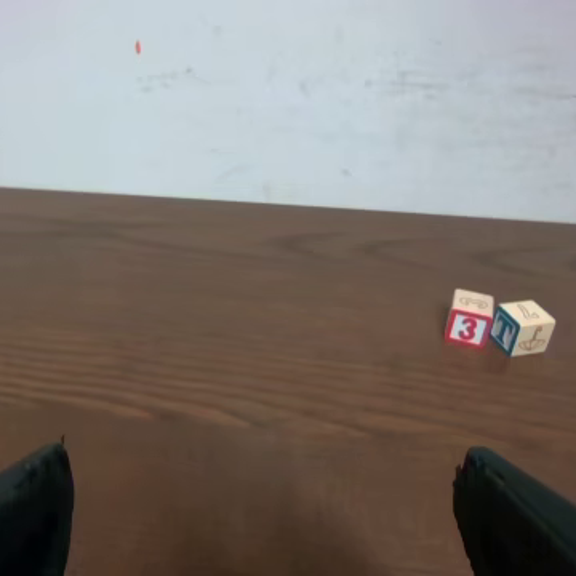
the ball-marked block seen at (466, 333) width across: 0.028 m.
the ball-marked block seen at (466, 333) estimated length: 0.041 m.
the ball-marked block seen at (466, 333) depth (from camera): 0.402 m.
